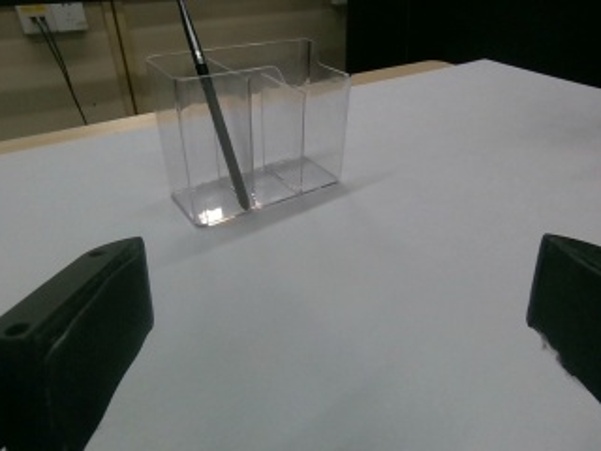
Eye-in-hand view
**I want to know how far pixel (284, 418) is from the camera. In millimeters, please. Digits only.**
171

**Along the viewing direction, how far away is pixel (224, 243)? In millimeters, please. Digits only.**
267

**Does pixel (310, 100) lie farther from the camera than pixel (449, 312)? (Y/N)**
Y.

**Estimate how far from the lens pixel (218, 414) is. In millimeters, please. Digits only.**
172

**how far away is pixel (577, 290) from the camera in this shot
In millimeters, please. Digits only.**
79

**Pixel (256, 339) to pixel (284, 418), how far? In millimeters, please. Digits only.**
44

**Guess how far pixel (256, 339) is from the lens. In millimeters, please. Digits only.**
204

